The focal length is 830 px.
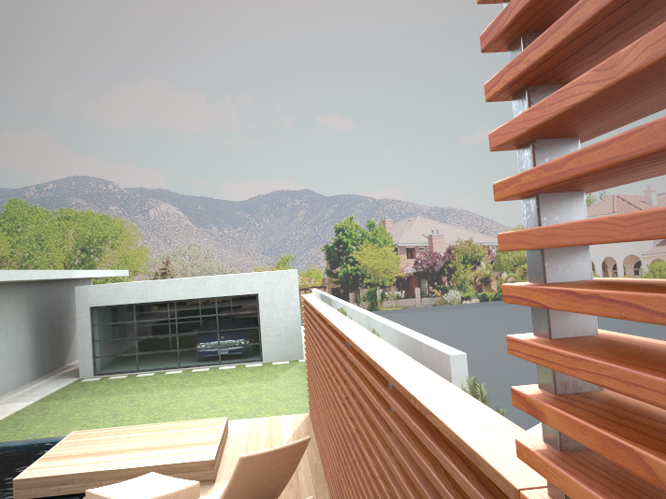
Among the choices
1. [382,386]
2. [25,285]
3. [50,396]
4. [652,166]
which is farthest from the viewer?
[25,285]

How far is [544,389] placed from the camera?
1.32 metres

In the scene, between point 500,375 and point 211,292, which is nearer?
point 500,375

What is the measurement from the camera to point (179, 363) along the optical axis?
1017 inches

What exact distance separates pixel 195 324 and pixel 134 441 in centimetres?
1608

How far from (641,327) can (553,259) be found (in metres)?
33.0

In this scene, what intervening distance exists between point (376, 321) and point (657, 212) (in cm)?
1422

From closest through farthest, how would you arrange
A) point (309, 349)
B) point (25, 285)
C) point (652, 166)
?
point (652, 166), point (309, 349), point (25, 285)

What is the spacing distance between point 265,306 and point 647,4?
2527 cm

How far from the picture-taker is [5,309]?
23.6m

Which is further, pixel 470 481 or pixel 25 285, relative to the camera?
pixel 25 285

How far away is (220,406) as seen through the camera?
17.6 meters

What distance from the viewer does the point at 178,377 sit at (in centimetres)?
2357

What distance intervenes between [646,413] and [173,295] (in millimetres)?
25276

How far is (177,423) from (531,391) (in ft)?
33.1

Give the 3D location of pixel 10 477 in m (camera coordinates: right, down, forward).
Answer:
(-3.68, 2.61, 9.71)

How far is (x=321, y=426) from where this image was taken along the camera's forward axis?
882 centimetres

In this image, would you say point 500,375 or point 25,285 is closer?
point 500,375

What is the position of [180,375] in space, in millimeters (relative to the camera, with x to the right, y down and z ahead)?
(-4412, 3622, 24243)

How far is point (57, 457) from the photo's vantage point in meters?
9.41

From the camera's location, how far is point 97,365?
2569 cm

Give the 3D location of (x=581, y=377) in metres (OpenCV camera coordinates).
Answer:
(0.32, 0.16, 1.05)

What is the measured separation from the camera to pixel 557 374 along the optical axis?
4.19 feet
